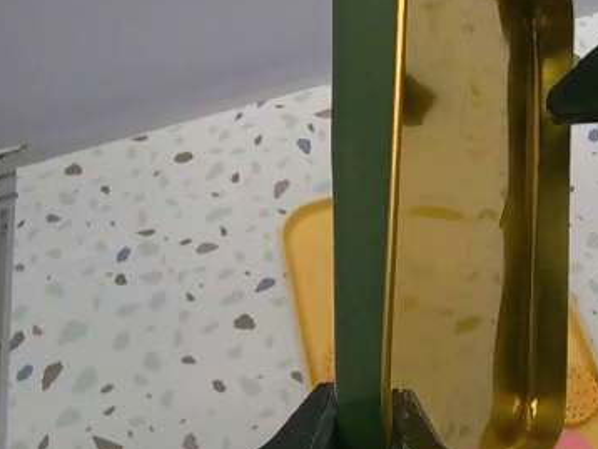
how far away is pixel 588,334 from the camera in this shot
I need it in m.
0.484
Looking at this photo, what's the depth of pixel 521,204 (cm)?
24.0
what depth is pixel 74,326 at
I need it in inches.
23.9
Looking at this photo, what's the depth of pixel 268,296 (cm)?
57.5
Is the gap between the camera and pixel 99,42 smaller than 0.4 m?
No.
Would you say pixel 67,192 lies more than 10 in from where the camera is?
Yes.
